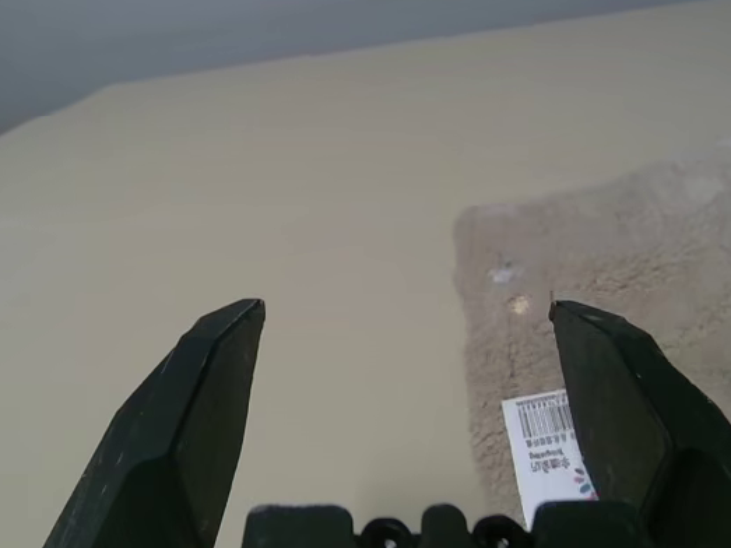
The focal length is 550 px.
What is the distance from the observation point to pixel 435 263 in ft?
1.259

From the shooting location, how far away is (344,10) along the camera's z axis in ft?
3.065

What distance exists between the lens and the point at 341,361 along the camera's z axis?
302mm

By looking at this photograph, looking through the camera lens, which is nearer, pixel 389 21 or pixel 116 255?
pixel 116 255

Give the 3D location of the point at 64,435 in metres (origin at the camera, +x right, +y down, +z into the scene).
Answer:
(-0.155, 0.083, 0.278)

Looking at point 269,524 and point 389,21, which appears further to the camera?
point 389,21

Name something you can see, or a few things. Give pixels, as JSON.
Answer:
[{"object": "white barcode tag", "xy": [547, 443]}]

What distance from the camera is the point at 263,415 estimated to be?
10.71 inches

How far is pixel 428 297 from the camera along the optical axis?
1.139 feet

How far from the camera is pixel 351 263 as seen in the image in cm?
40.2

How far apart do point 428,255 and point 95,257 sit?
291 mm

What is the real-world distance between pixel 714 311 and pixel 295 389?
19.7cm

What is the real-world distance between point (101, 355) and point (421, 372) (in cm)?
20.1

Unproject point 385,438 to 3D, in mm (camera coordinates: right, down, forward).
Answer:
(9, 74, 250)

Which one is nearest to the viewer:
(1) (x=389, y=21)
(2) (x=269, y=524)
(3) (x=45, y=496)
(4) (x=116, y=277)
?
(2) (x=269, y=524)

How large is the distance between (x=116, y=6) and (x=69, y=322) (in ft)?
2.937

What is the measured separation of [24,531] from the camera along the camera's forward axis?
0.743 feet

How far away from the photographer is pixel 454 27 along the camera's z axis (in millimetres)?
904
